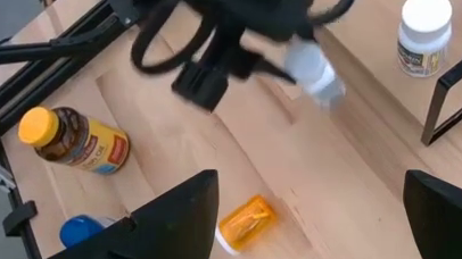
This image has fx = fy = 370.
Q: Can you confirm whether the small orange bottle at pixel x=252, y=219 is wider than 0.07 meters? True or false?
A: false
Q: Image-space vertical direction needed to move the white-capped medicine bottle at pixel x=426, y=26 onto the small orange bottle at pixel x=252, y=219: up or down?
A: down
Q: For the white-capped medicine bottle at pixel x=426, y=26 to end up horizontally centred in the image, which way sideways does it need to move?
A: left
Q: Imagine someone sliding the small orange bottle at pixel x=252, y=219 over to the white-capped medicine bottle at pixel x=426, y=26. Right or left, in the image?
A: right
